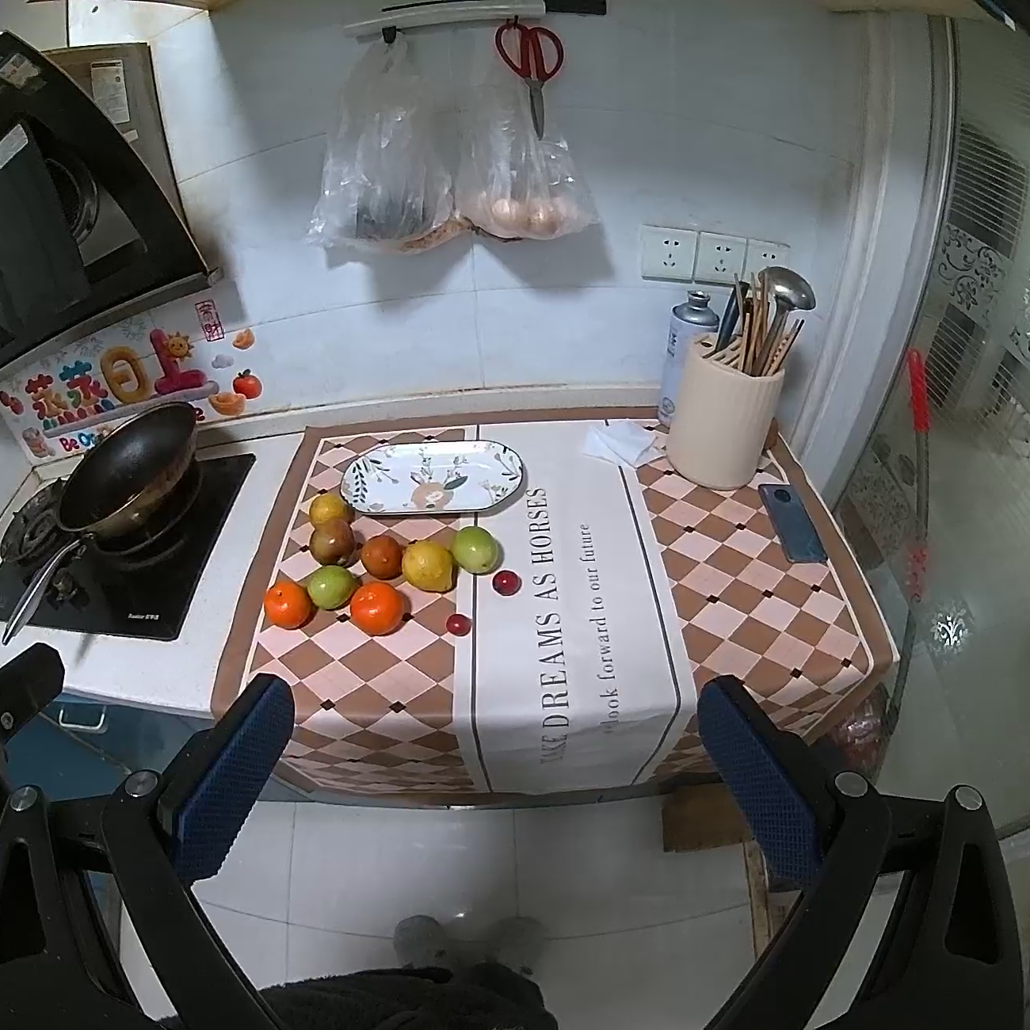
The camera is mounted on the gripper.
1. To tow the black wok further from the centre of the photo, which side of it should the rope be tied to, left or right?
A) right B) left
B
2. If someone looks at this photo as it is, which side, right or left, should they search for the black wok?
A) right B) left
B
